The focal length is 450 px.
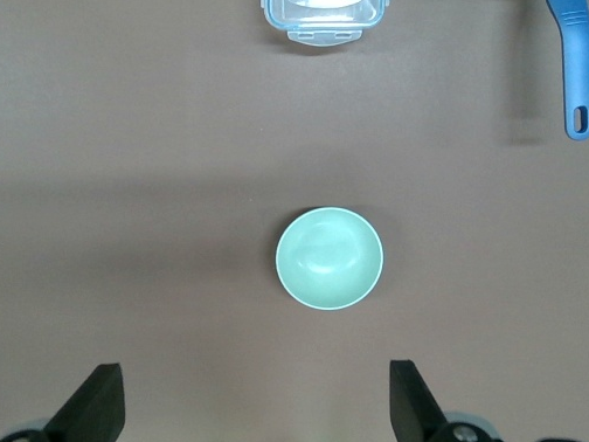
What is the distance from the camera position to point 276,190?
0.606 metres

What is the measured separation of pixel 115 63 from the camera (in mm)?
563

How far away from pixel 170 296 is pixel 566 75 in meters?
0.563

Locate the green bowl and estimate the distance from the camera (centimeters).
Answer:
(330,257), 62.2 centimeters

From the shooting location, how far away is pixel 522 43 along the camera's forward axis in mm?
563

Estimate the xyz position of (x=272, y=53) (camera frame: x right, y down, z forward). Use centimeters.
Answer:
(-2.7, -21.2, 56.3)

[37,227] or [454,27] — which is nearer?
[454,27]

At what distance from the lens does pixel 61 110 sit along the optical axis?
576 millimetres

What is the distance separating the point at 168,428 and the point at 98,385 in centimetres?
63.1

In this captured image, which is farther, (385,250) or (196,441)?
(196,441)

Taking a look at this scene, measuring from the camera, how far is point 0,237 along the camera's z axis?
61.5cm

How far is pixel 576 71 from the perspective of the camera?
1.595ft

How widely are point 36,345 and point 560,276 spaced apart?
755 mm

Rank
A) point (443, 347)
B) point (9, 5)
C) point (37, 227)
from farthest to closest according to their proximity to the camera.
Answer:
point (443, 347)
point (37, 227)
point (9, 5)

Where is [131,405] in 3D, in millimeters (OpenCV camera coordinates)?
(-244, 275, 679)

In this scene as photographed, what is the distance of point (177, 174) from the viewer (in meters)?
0.598

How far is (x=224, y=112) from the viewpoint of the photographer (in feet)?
1.902

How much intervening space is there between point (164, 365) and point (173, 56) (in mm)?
433
